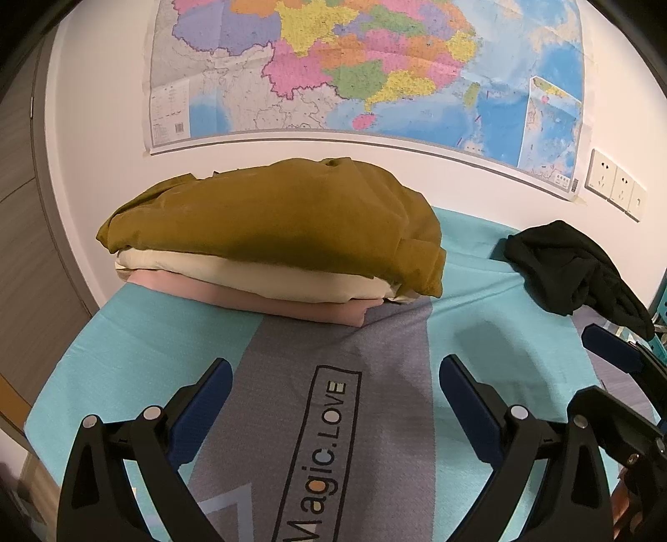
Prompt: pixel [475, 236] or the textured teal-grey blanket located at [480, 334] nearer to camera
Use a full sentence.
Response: For pixel [475, 236] versus the textured teal-grey blanket located at [480, 334], closer to the camera is the textured teal-grey blanket located at [480, 334].

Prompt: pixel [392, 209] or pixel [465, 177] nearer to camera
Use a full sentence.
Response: For pixel [392, 209] versus pixel [465, 177], closer to the camera is pixel [392, 209].

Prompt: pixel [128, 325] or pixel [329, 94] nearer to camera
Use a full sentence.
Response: For pixel [128, 325] versus pixel [329, 94], closer to the camera is pixel [128, 325].

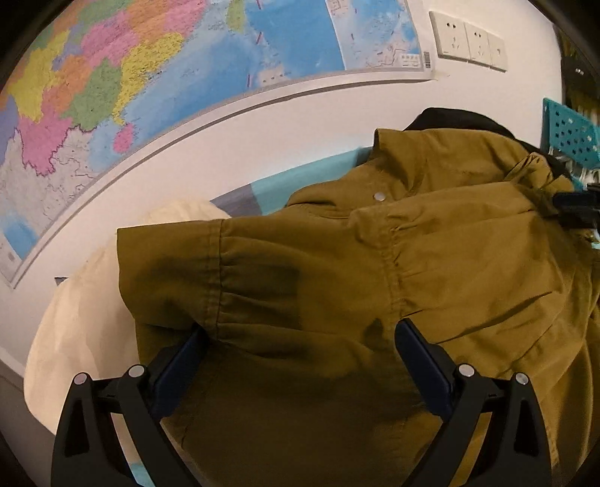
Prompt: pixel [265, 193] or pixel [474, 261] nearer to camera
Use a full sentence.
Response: For pixel [265, 193] versus pixel [474, 261], closer to the camera is pixel [474, 261].

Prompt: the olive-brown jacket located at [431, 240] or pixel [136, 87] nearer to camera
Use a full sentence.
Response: For the olive-brown jacket located at [431, 240] versus pixel [136, 87], closer to the camera is the olive-brown jacket located at [431, 240].

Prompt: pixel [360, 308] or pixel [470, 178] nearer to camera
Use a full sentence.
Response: For pixel [360, 308] versus pixel [470, 178], closer to the camera is pixel [360, 308].

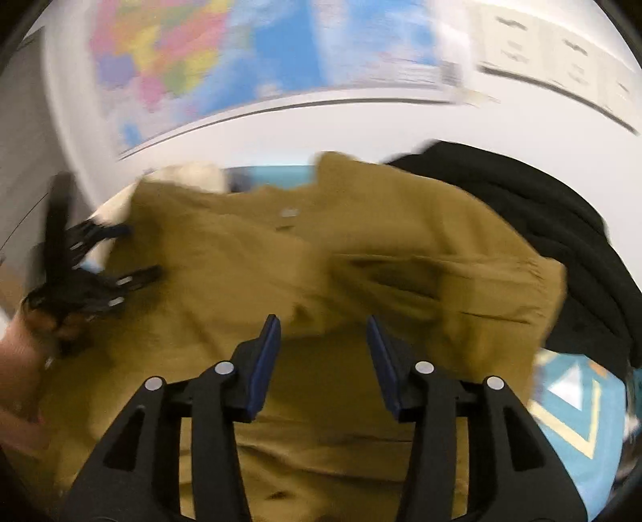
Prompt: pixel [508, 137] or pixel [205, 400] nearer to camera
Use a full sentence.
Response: For pixel [508, 137] versus pixel [205, 400], closer to the camera is pixel [205, 400].

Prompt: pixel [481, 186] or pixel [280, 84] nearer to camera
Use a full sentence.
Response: For pixel [481, 186] versus pixel [280, 84], closer to the camera is pixel [481, 186].

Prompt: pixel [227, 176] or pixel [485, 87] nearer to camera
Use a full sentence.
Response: For pixel [227, 176] versus pixel [485, 87], closer to the camera is pixel [485, 87].

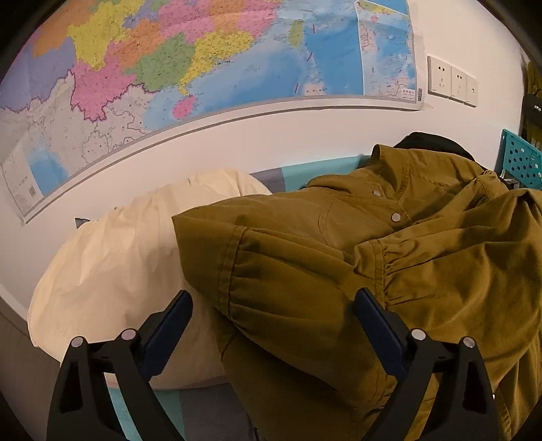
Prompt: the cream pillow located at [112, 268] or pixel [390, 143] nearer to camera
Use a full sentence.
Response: For the cream pillow located at [112, 268] versus pixel [390, 143], closer to the camera is the cream pillow located at [112, 268].

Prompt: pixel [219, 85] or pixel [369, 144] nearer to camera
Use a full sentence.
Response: For pixel [219, 85] versus pixel [369, 144], closer to the camera is pixel [219, 85].

